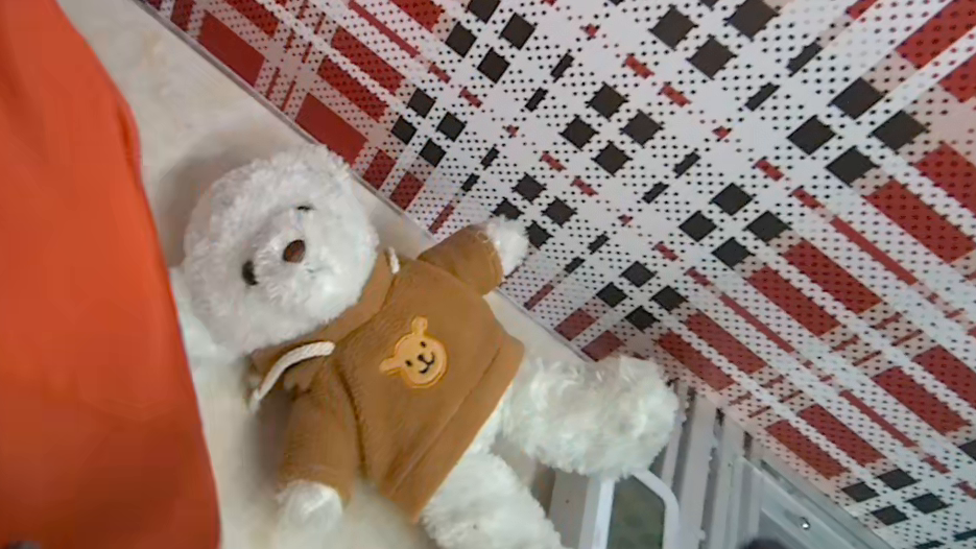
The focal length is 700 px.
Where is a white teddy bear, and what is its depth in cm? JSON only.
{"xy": [393, 357], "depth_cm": 40.2}
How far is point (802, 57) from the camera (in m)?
0.429
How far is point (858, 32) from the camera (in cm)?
40.9
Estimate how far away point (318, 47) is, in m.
0.590
